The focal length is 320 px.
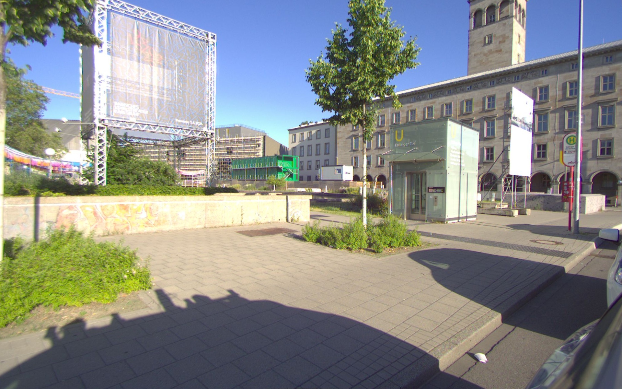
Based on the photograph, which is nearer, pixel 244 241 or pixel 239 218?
pixel 244 241

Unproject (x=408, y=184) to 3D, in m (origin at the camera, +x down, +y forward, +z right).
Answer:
(-0.26, 14.73, 4.67)

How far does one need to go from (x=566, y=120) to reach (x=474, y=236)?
49678 mm

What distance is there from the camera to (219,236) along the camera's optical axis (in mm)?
8052

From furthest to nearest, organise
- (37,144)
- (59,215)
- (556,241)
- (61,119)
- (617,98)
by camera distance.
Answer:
(37,144), (617,98), (61,119), (556,241), (59,215)

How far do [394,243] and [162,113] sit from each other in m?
12.3

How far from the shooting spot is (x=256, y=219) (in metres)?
10.6

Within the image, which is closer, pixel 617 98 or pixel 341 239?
pixel 341 239

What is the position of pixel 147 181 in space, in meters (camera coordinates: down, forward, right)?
(-0.42, 14.72, -7.31)

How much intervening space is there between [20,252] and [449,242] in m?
8.69

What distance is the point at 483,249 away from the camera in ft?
24.8

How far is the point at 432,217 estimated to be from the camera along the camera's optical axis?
13697mm

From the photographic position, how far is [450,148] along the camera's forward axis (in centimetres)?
1326

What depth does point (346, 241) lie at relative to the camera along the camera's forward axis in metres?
7.25

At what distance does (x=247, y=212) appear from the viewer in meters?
10.4

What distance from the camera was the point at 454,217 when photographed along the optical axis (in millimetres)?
13737

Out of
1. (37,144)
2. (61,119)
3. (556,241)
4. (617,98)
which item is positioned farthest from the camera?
(37,144)

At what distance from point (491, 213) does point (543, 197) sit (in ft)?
32.7

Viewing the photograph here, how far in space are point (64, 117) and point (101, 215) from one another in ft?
27.3

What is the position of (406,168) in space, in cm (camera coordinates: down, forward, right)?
(-99, 1466, 455)

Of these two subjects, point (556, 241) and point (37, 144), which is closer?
point (556, 241)

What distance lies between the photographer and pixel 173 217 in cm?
884

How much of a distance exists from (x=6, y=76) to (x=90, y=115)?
487 inches
